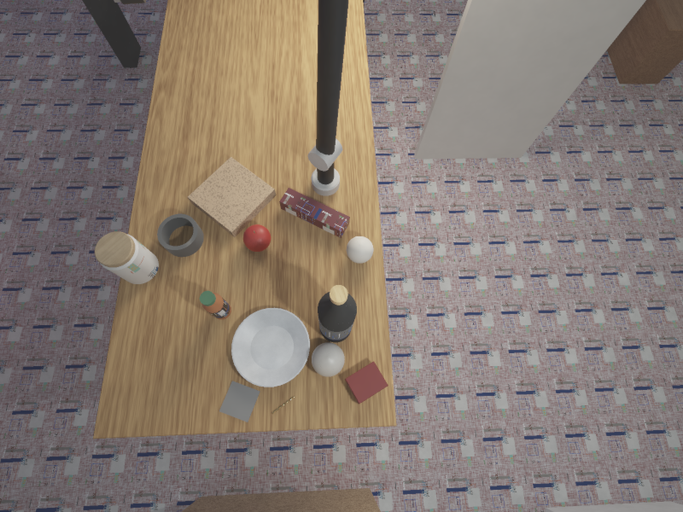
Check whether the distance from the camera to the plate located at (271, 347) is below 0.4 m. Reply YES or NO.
NO
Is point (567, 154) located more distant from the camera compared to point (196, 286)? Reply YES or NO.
YES
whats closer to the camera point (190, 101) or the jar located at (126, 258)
jar located at (126, 258)
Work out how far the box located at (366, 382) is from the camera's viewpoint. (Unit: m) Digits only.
0.836
